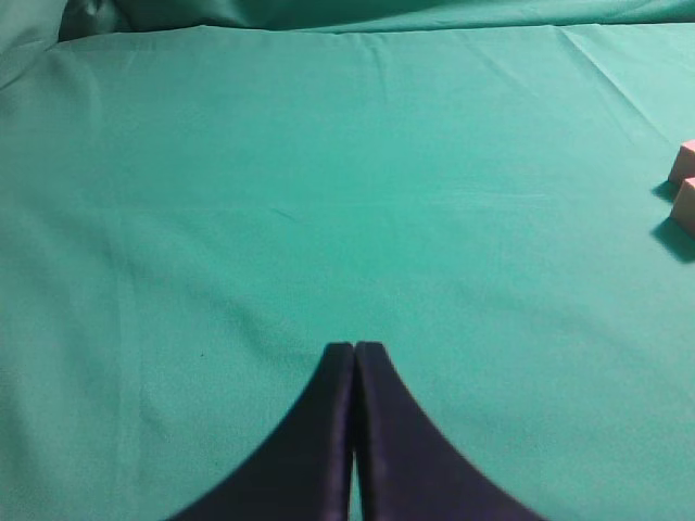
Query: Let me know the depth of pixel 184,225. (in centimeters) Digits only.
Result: 33.9
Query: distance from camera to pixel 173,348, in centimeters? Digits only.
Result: 26.9
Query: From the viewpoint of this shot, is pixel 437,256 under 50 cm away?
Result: yes
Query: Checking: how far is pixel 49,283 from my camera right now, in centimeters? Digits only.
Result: 29.7
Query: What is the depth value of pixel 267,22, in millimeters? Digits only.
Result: 584
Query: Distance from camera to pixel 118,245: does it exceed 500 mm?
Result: no
